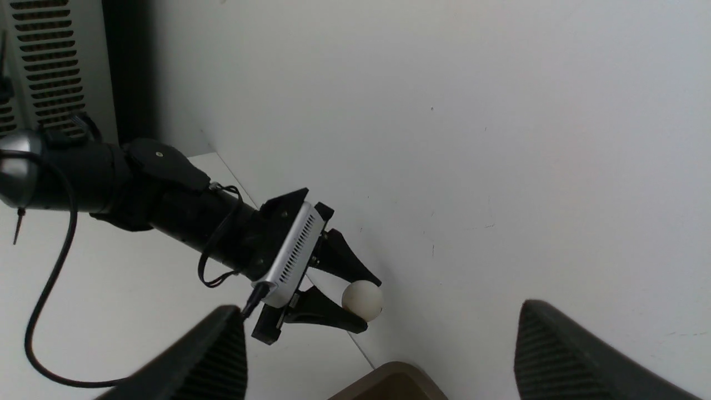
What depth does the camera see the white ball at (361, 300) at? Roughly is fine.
The depth of the white ball at (361, 300) is 0.48 meters.
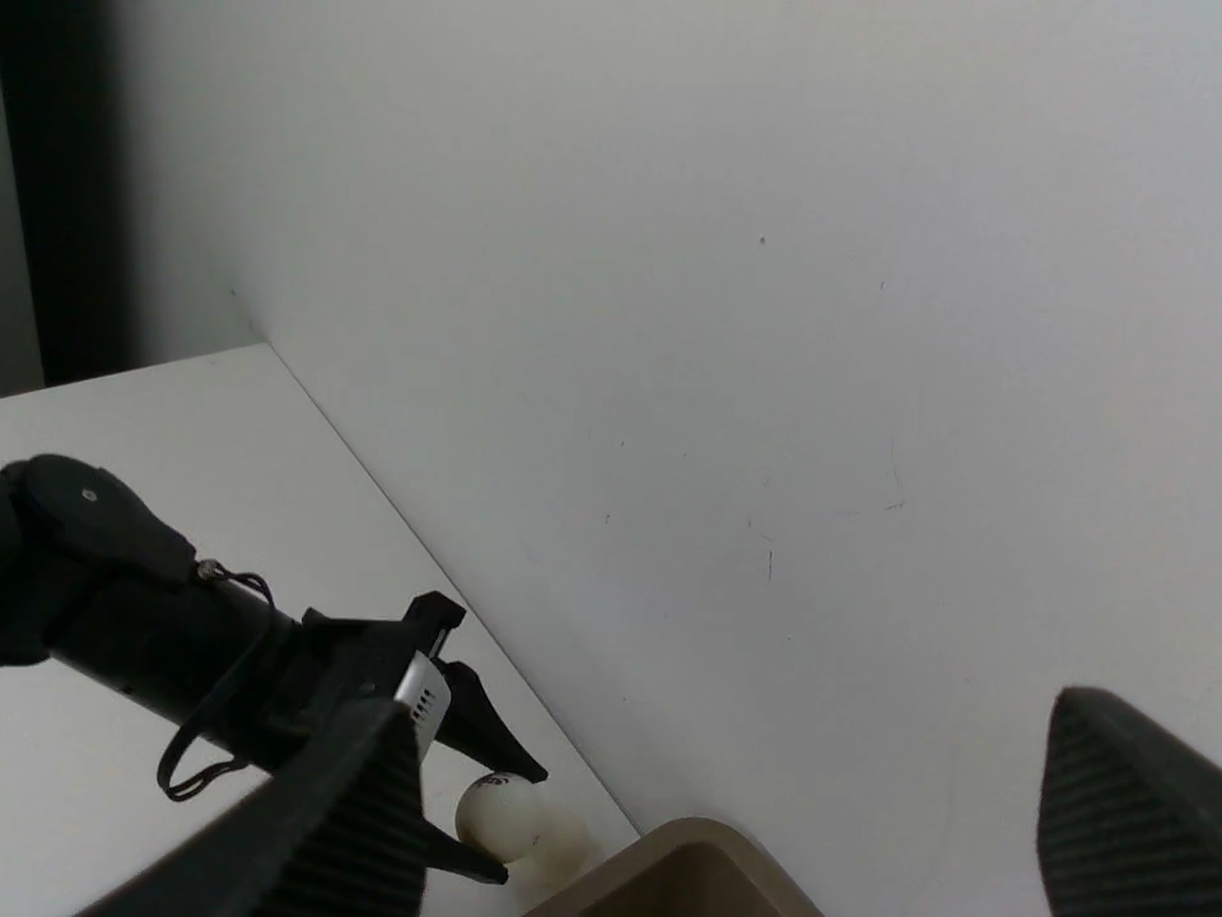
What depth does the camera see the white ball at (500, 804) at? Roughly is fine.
The depth of the white ball at (500, 804) is 0.55 meters.
